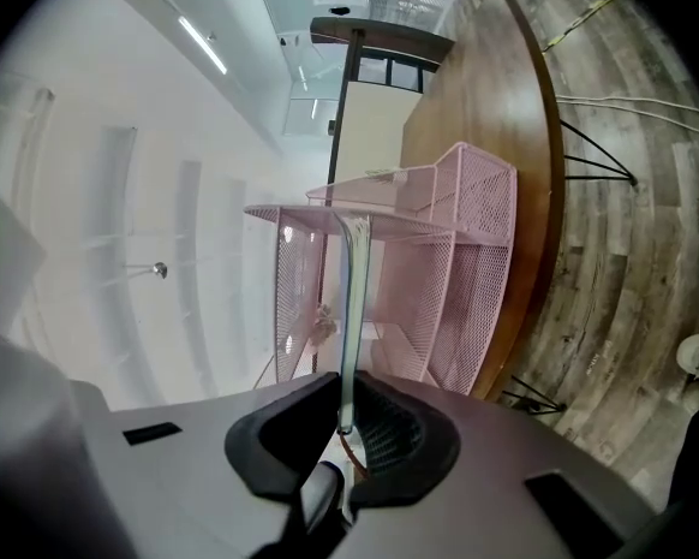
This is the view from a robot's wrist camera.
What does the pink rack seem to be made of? It seems to be made of metal mesh.
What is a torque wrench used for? Tightening bolts to a set torque.
how far away is the organizer at [475, 218] from the camera in this shot 6.0 inches
Pixel [312, 114] or pixel [177, 255]: which one is farther away from the camera? Pixel [312, 114]
is pixel [386, 129] behind pixel [507, 196] depth-wise
(yes/no) Yes
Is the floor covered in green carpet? No, it has a wood-look floor.
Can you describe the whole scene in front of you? My view is turned sideways, and my black gripper fingers are holding a thin book or notebook by a pink mesh rack on a wooden table. The table has thin black legs and stands on a grey-brown wood-look floor. There are white walls and a bright ceiling light in the background.
what's the real distance the organizer at [475, 218] to pixel [428, 194] 6.7 inches
